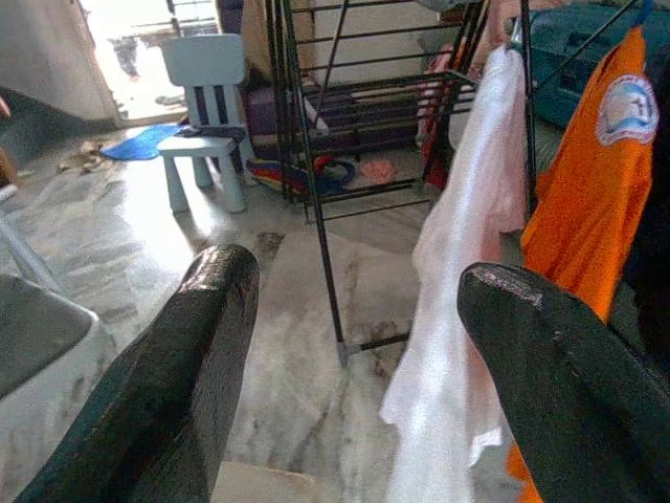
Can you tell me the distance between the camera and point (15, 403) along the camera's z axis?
0.58 m

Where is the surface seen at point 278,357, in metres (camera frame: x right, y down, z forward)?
(-0.158, 0.271, 1.099)

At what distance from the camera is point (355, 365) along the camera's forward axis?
1.06 meters

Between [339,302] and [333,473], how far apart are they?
500 millimetres

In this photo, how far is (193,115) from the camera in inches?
70.00

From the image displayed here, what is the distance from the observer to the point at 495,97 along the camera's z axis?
0.42 meters

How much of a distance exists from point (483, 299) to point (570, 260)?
41.7cm

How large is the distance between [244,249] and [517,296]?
0.185ft

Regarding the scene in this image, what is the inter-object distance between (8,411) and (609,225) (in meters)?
0.76

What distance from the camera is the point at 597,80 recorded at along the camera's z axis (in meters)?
0.46

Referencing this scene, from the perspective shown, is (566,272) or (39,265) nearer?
(566,272)

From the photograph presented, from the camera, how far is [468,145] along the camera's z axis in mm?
435

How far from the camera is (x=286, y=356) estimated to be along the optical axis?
43.32 inches

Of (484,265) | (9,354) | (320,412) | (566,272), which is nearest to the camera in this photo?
(484,265)

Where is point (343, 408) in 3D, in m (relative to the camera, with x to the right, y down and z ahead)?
(0.008, 0.353, 0.968)

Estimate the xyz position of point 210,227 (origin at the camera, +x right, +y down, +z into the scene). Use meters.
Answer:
(-0.493, -0.093, 1.627)

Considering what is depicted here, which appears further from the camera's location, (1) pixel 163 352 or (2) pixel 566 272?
(2) pixel 566 272

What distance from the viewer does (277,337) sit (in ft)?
3.78

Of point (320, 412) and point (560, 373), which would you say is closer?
point (560, 373)

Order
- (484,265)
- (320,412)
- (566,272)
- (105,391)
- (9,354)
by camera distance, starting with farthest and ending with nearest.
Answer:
(320,412)
(9,354)
(566,272)
(484,265)
(105,391)

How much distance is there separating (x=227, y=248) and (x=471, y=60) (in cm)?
145.2

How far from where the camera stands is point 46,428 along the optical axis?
983 millimetres

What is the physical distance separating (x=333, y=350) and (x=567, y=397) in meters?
1.07
